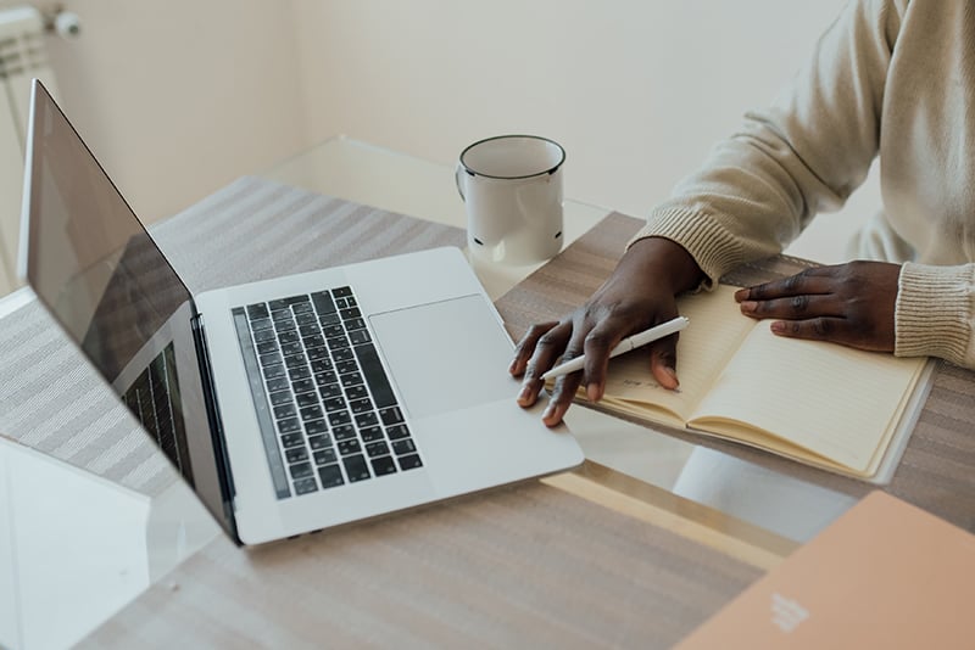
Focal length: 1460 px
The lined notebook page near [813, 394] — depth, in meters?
about 0.986 m
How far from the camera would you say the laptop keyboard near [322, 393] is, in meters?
about 1.000 m
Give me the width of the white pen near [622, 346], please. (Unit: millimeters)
about 9 mm
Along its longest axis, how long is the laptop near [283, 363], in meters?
about 0.397 m
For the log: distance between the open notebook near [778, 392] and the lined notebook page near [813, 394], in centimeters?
about 2.4 cm
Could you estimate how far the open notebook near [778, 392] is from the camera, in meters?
about 0.987 m
